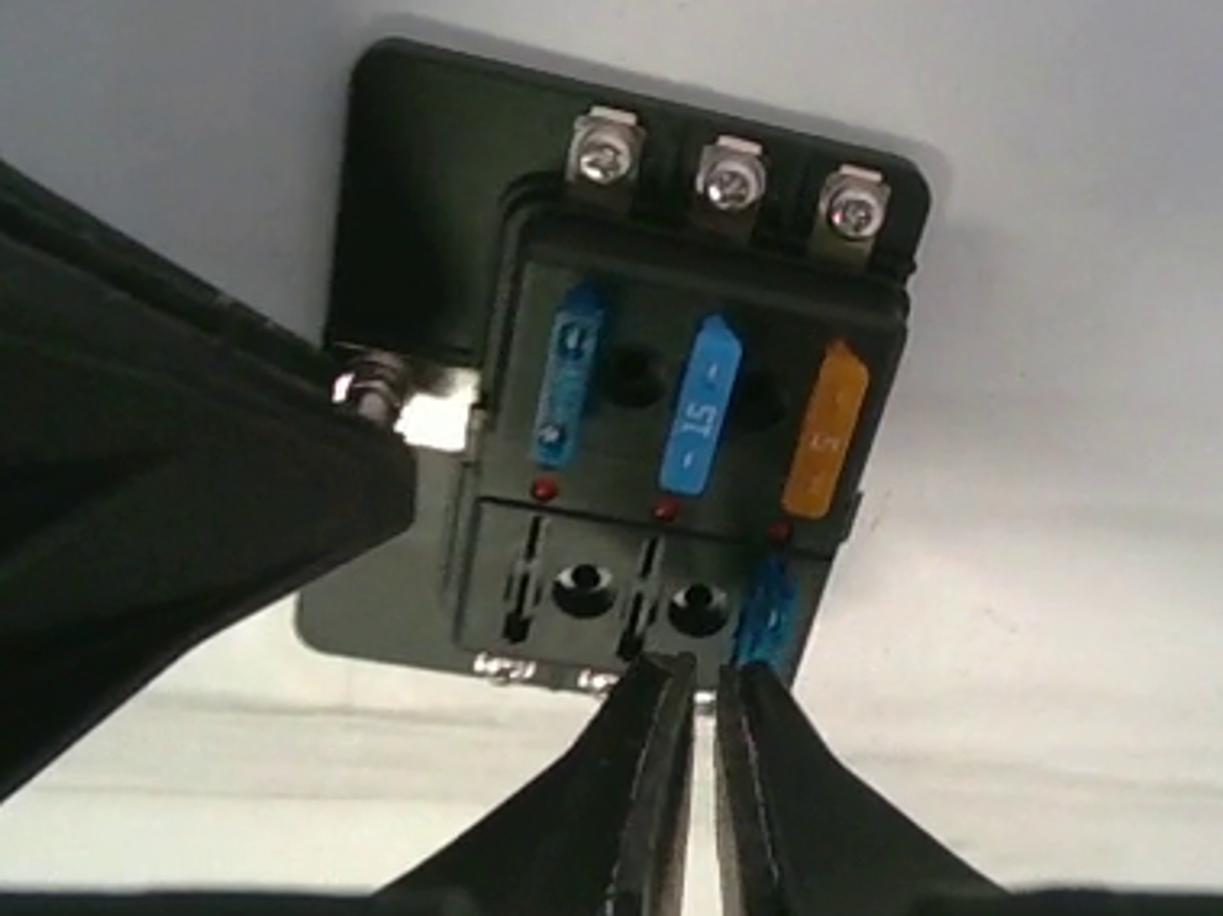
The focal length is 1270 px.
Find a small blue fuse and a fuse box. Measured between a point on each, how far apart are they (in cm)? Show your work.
Small blue fuse: pixel (711, 362), depth ≈ 14.0 cm
Fuse box: pixel (640, 295), depth ≈ 14.4 cm
Gap in the image plane ≈ 1.1 cm
Depth gap = 14.4 - 14.0 = 0.4 cm
Straight-line distance = √(gap in the image plane² + depth gap²) = √(1.1² + 0.4²) = 1.2 cm
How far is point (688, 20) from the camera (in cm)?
14.9
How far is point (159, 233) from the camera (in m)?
0.16
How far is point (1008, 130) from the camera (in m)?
0.16
